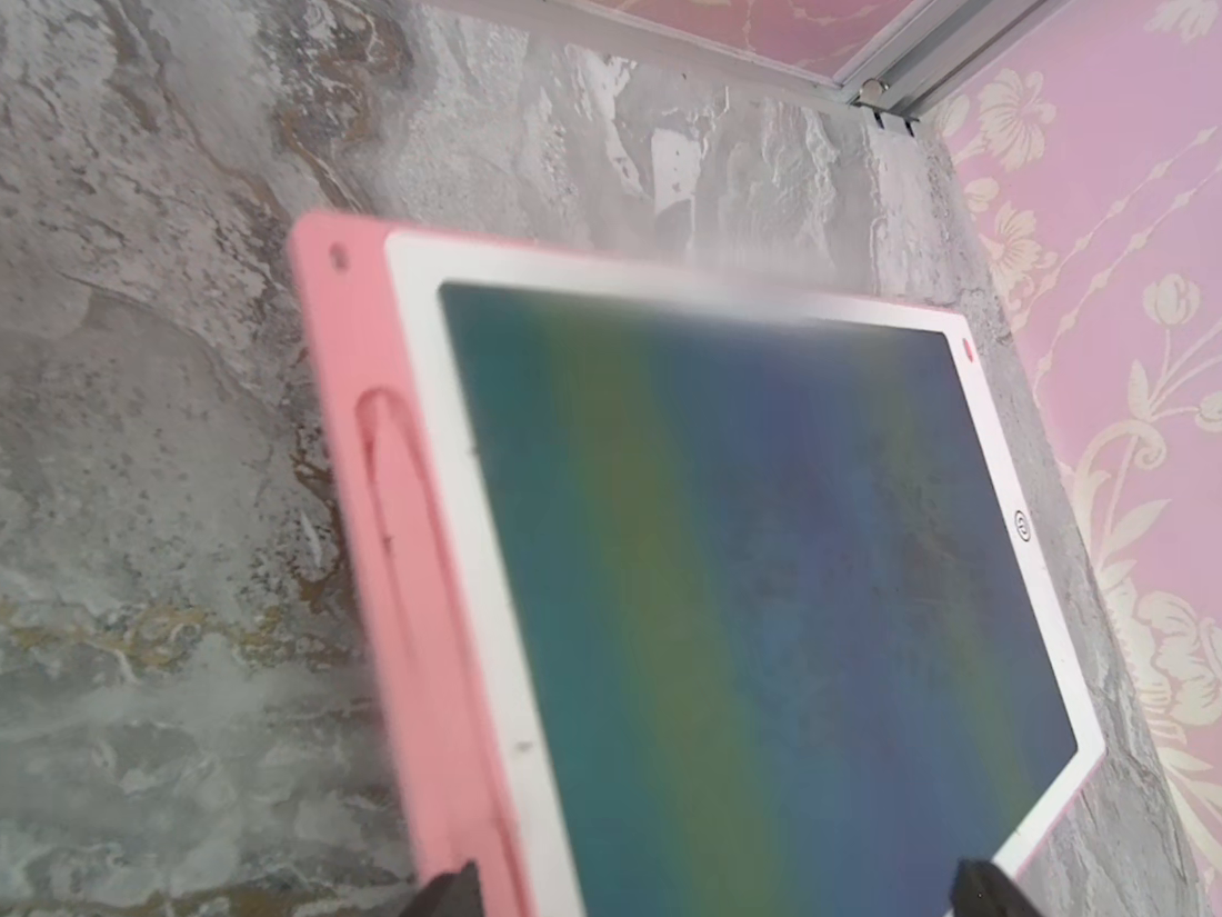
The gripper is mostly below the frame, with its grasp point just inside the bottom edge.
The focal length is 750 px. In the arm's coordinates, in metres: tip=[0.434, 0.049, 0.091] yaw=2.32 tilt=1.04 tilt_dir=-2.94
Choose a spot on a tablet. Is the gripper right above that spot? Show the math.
Tablet: at (687, 514)
Spot straight below the gripper: (507, 865)
Offset right in the image: about 0.040 m
Offset up in the image: about 0.071 m
Image right, in the arm's axes = (cos(yaw), sin(yaw)) = (cos(2.32), sin(2.32)) = (-0.681, 0.732)
Image up, in the arm's axes = (-sin(yaw), cos(yaw)) = (-0.732, -0.681)
Move = offset right * image right + offset up * image up = 0.040 * (-0.681, 0.732) + 0.071 * (-0.732, -0.681) = (-0.079, -0.019) m
New position = tip + move = (0.434, 0.049) + (-0.079, -0.019) = (0.355, 0.030) m
Distance to move = sqrt((-0.079)^2 + (-0.019)^2) = 0.081 m
Lined up (within 0.02 m)? 0.081 >= 0.02, so no
